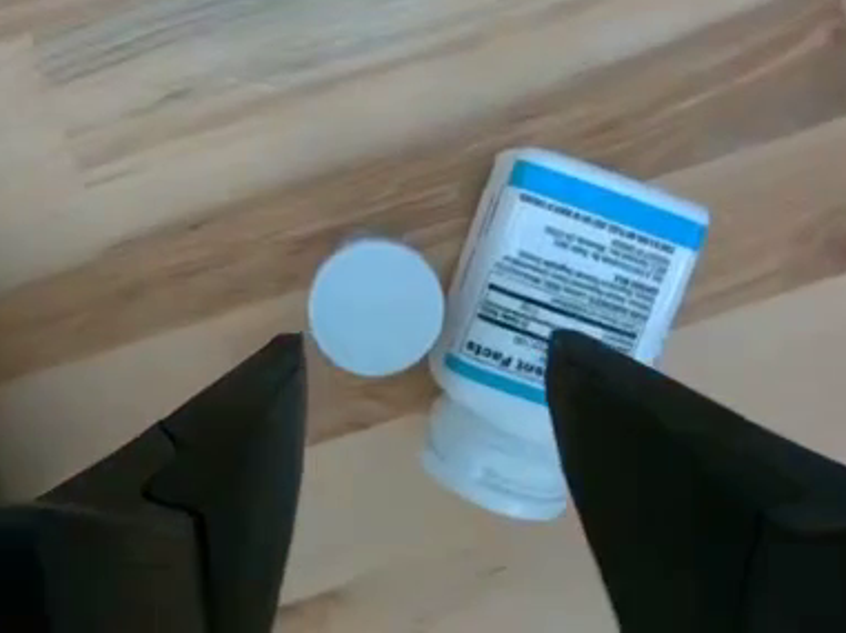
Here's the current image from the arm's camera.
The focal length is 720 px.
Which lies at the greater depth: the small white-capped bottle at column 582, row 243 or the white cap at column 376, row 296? It would be the small white-capped bottle.
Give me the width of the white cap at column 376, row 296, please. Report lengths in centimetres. Maybe 2.6 centimetres.
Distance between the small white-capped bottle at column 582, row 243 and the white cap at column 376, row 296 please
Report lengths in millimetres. 54 millimetres
